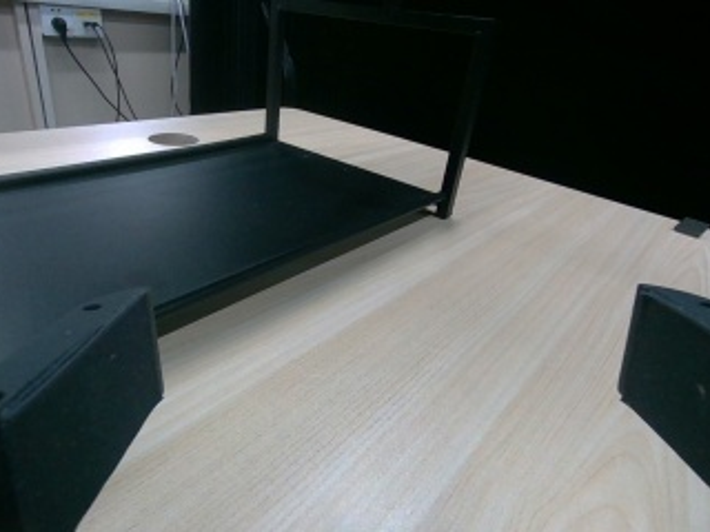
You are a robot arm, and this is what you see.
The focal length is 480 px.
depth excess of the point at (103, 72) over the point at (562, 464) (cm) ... 135
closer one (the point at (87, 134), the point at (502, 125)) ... point at (87, 134)
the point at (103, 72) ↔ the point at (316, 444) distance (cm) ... 170
